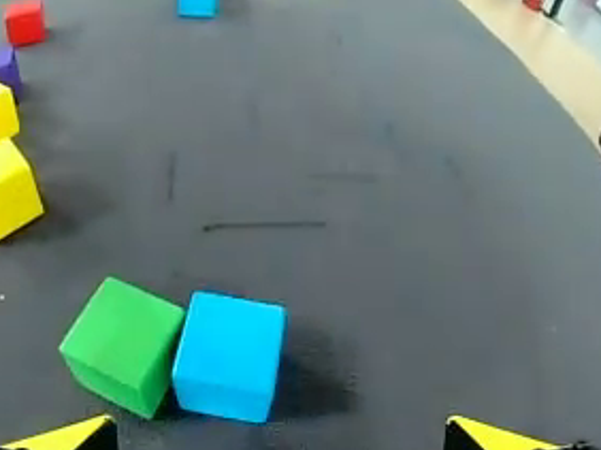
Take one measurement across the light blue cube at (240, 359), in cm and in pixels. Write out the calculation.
Actual size ≈ 3.0 cm
Endpoints: (178, 347), (278, 367)
Size in pixels = √((278 - 178)² + (367 - 347)²) = 102 px
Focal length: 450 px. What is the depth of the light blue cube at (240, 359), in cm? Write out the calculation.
Depth = focal length · actual size / size in pixels = 450 · 3.0 / 102 = 13.2 cm
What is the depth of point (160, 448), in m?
0.137
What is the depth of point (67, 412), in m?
0.138
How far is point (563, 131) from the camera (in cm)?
32.7
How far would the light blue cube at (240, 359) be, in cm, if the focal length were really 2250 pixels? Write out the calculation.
Depth = focal length · actual size / size in pixels = 2250 · 3.0 / 102 = 66.2 cm
